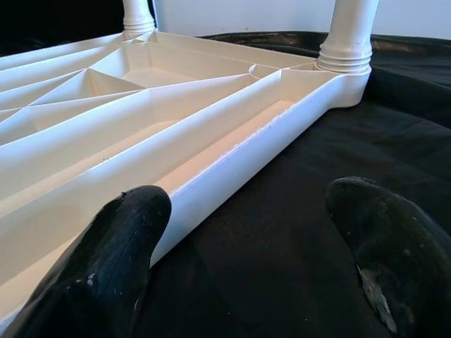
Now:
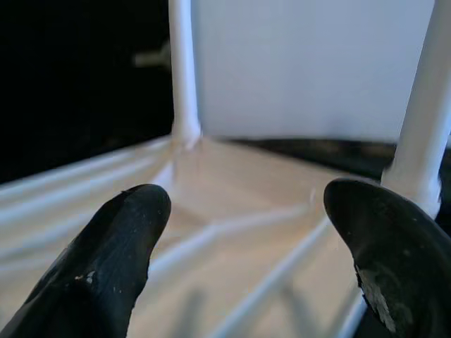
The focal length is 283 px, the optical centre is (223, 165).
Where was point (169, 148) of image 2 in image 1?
[119, 39]
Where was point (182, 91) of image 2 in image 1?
out of view
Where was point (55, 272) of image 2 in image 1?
on the gripper
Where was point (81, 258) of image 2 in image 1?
on the gripper
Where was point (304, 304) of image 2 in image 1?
hidden
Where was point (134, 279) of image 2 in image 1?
on the gripper
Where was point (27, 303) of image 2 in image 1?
on the gripper
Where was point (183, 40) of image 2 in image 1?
out of view
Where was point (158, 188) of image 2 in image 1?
on the gripper
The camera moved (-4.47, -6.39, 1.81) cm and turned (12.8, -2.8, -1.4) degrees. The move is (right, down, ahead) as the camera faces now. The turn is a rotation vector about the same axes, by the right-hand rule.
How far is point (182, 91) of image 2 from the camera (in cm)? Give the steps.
Match in image 1: out of view, so can't triangulate
Estimated depth ≈ 44.8 cm
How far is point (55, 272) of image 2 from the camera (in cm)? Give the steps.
Match in image 1: it moves with the camera, so can't triangulate
Estimated depth ≈ 5.8 cm
